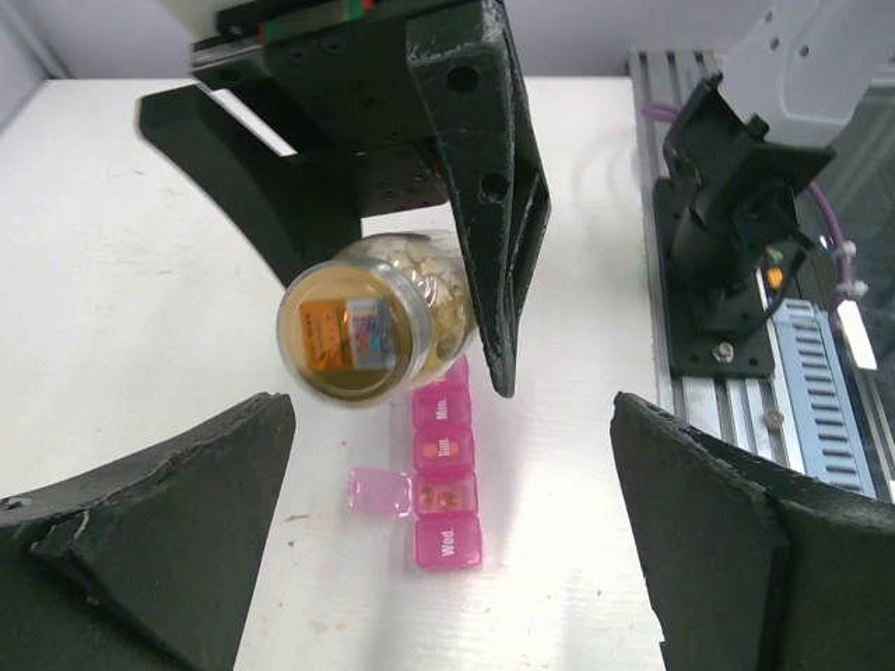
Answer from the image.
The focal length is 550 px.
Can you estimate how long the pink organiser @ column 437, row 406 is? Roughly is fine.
about 4 centimeters
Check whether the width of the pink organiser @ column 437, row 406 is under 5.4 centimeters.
yes
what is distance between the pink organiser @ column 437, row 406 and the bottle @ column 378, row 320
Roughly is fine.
about 23 centimeters
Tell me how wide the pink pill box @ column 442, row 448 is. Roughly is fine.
about 4 centimeters
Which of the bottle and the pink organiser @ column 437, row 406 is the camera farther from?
the pink organiser
